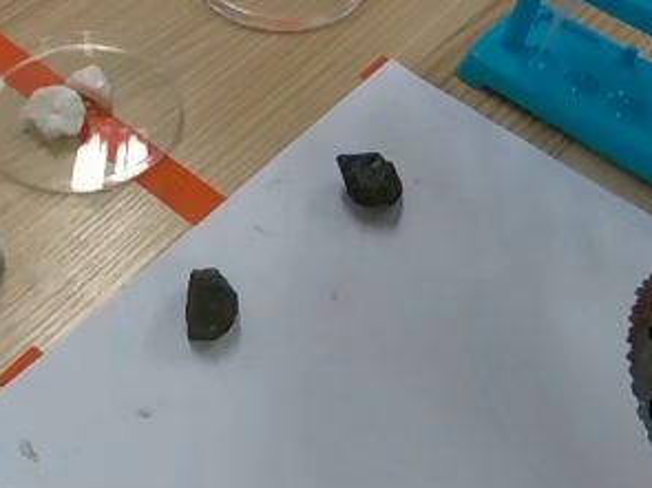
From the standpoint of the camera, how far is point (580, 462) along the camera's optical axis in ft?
1.032

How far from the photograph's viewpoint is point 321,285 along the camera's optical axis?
0.343m

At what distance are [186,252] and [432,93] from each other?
0.142 metres

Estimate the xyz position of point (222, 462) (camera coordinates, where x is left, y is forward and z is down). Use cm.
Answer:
(3.6, 29.5, 7.5)

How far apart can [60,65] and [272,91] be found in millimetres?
100

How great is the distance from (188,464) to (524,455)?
116 mm

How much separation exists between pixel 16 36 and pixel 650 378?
36.7cm

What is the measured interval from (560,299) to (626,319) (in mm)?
25

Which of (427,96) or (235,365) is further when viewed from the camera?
(427,96)

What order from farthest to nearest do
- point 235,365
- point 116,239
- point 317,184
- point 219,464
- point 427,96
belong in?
point 427,96, point 317,184, point 116,239, point 235,365, point 219,464

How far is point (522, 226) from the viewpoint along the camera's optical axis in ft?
1.222

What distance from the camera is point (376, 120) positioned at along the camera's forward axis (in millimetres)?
398

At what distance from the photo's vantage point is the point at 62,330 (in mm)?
318

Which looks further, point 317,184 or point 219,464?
point 317,184

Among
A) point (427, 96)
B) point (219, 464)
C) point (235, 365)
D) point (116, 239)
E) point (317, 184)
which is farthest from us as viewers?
point (427, 96)

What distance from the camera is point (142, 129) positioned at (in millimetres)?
380

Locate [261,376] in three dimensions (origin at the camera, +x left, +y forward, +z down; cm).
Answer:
(2.4, 31.7, 4.9)

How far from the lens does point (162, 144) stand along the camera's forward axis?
0.376 metres

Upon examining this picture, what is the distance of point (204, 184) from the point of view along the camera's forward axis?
0.366 meters

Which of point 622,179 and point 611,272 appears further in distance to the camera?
point 622,179

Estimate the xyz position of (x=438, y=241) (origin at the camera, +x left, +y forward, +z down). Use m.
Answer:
(-0.044, 0.363, -0.001)

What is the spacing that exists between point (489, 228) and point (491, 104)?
0.233 feet

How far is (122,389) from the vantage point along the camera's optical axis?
30.6 centimetres
